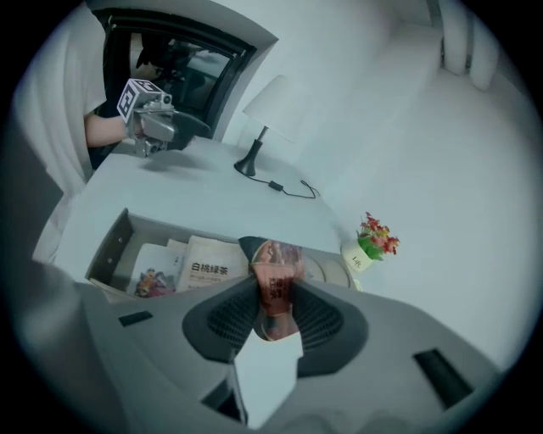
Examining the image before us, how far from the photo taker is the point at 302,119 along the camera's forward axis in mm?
366

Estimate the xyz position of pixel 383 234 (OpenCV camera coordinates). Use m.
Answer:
(0.399, 0.072, 0.372)

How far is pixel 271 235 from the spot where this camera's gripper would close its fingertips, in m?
0.22

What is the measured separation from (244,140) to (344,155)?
2.066ft

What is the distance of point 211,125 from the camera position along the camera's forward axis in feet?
2.43

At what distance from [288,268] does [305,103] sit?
1.502ft

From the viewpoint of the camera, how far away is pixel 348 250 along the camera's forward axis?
43.3 cm

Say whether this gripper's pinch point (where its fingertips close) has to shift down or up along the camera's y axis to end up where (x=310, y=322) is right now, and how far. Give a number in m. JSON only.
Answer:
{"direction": "down", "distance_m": 0.028}

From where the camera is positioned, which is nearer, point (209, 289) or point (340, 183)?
point (209, 289)

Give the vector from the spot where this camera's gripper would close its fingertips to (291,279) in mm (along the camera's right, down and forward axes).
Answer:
(24, 5, 1)

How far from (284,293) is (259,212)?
11.13 inches

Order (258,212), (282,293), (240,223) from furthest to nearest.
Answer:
1. (258,212)
2. (240,223)
3. (282,293)

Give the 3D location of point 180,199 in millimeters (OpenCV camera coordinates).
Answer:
(-211, -34, 254)

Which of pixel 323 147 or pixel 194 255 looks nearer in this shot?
pixel 194 255

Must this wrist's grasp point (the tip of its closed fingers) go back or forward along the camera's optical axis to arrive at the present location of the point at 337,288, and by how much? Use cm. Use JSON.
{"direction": "back", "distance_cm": 2.9}

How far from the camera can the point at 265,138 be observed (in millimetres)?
748

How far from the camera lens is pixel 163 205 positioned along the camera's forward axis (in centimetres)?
22.0

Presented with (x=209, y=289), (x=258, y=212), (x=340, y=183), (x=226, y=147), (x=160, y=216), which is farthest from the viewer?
(x=340, y=183)

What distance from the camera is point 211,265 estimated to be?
15.3 cm

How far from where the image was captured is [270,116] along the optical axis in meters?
0.32

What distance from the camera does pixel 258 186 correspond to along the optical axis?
0.47m

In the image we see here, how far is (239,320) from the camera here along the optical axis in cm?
7.7

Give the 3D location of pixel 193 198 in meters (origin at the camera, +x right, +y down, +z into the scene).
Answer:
(-0.190, -0.038, 0.278)

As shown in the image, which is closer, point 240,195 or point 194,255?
point 194,255

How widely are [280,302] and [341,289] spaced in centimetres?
5.6

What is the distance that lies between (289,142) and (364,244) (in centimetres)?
79.2

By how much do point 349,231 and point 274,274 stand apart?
2.295ft
